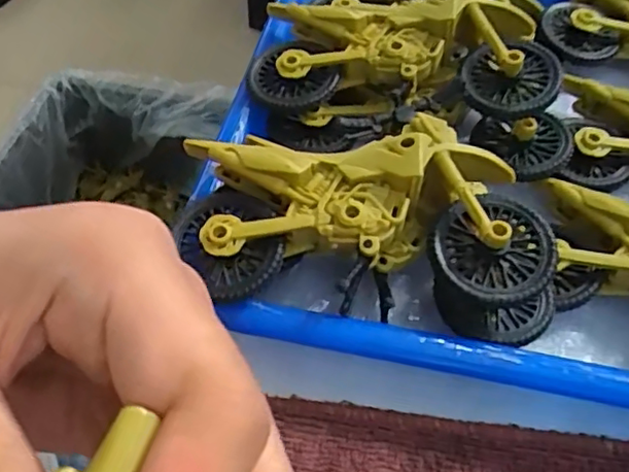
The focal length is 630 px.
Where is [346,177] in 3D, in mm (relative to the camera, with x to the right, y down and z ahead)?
(10, -19, 205)

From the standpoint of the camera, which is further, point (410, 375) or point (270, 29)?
point (270, 29)

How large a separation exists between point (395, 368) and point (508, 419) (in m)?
0.04

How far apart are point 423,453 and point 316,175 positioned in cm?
9.4

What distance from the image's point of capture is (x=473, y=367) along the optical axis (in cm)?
19.1

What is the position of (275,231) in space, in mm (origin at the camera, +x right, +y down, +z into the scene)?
(-12, -1, 198)

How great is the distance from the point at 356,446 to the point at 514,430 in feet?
0.17

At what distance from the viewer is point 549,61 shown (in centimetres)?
24.5

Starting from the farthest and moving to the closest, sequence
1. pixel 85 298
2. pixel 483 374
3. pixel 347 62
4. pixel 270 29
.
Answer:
pixel 270 29
pixel 347 62
pixel 483 374
pixel 85 298

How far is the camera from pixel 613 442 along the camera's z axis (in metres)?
0.20

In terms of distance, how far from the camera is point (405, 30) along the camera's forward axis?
0.25 m

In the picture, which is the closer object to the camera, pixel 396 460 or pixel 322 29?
pixel 396 460

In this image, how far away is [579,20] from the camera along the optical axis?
0.29 m

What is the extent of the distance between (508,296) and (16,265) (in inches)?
5.43

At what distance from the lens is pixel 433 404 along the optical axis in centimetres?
20.1

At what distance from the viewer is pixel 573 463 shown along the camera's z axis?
198mm

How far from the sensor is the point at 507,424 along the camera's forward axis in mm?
203

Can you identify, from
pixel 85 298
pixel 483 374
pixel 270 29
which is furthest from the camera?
pixel 270 29

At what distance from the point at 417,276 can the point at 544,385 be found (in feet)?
0.19

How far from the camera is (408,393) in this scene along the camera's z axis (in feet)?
0.65

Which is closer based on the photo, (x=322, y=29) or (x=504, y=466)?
(x=504, y=466)

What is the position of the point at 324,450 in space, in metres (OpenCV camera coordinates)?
(0.003, 0.067, 0.198)

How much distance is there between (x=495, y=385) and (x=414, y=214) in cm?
6.3
